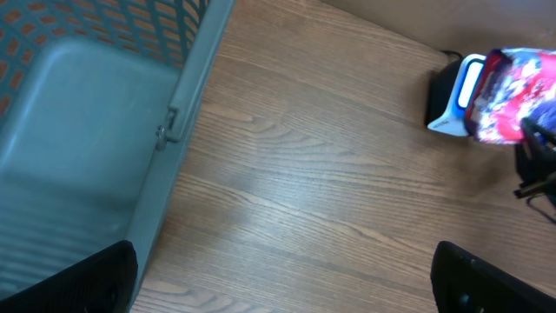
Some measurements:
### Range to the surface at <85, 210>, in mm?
About 397 millimeters from the camera.

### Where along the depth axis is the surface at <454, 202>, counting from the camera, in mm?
Close to 522 millimeters.

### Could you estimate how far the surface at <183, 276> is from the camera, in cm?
Its depth is about 42.4 centimeters.

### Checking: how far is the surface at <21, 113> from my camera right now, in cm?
Looks like 39.5 centimeters.

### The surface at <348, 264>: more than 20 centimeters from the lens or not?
Yes

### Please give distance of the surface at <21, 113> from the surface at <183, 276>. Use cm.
Around 32.9 centimeters, point to point.

